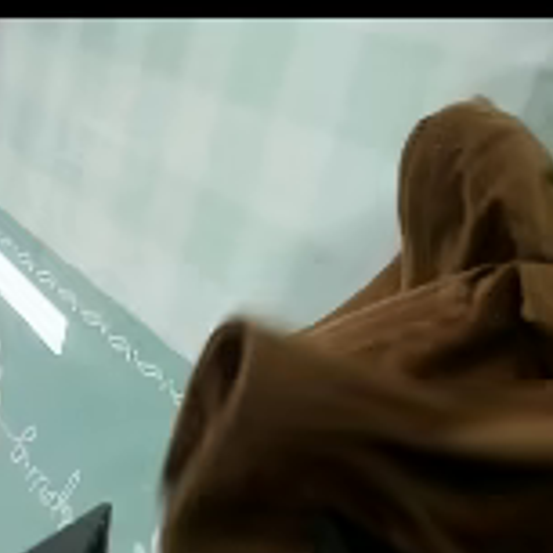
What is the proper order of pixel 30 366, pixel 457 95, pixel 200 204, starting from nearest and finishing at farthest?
1. pixel 457 95
2. pixel 200 204
3. pixel 30 366

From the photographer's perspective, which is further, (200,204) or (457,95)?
(200,204)

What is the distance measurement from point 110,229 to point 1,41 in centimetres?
21.7

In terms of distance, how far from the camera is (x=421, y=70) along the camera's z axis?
292mm

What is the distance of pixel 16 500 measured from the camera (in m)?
0.550

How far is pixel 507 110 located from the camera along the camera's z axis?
26.4cm

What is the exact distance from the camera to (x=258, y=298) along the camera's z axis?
1.155 ft

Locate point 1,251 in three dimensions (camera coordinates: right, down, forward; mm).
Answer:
(-197, -19, 586)

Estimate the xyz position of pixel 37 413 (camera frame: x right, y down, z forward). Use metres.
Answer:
(-0.156, 0.089, 0.526)

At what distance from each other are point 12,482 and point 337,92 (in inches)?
14.87

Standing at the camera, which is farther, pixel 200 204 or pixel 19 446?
pixel 19 446

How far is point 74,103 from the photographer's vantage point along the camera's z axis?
1.634ft

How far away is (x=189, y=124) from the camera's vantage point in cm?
39.9

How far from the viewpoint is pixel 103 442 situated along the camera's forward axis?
1.485ft

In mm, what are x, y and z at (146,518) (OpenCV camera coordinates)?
(-67, 125, 413)

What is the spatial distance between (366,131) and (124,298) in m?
0.185

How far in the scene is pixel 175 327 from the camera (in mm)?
401

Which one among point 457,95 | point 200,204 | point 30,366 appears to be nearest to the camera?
point 457,95

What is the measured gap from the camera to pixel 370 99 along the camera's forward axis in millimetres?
309

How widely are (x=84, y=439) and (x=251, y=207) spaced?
0.637ft

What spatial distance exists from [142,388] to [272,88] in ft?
0.544

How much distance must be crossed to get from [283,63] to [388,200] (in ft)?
0.280
